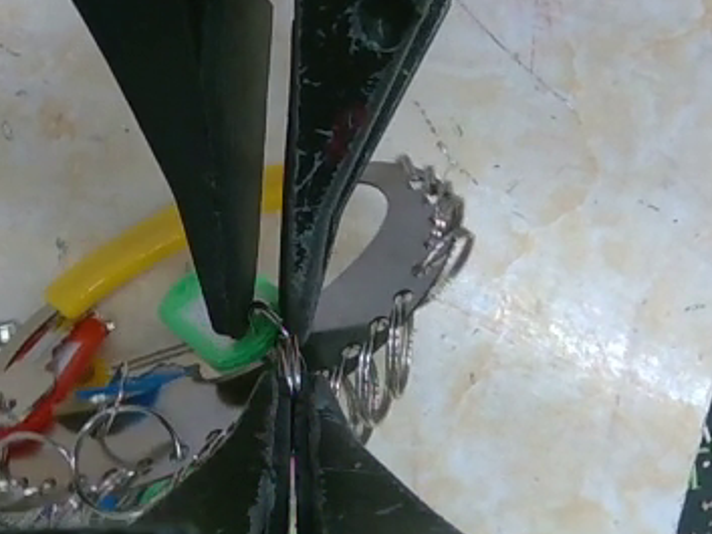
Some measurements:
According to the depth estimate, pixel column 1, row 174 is 0.229m from the camera.
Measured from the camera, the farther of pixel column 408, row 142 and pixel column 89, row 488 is pixel column 408, row 142.
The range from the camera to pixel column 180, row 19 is 0.103m.
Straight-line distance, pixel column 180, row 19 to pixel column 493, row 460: 0.153m.
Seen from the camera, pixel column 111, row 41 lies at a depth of 0.108m.
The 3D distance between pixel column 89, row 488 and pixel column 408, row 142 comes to 0.134m.
